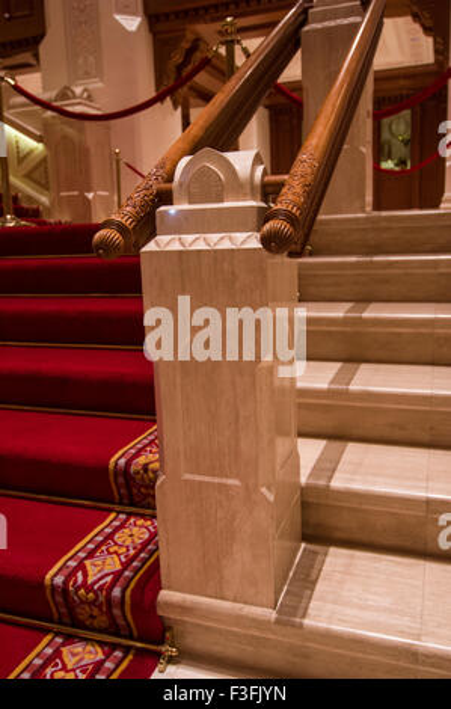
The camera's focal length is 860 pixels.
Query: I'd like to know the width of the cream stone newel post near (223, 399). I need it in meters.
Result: My estimate is 0.333 m.
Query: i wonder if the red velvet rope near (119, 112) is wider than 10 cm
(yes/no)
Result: no
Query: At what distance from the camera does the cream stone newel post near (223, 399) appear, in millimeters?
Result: About 2159 mm.
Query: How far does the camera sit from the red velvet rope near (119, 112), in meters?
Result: It's about 5.236 m away.
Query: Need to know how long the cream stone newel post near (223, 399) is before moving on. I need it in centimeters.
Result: I'd say 114.8 cm.
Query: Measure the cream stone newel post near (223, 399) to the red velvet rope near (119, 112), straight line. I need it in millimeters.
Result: Estimated: 3519 mm.
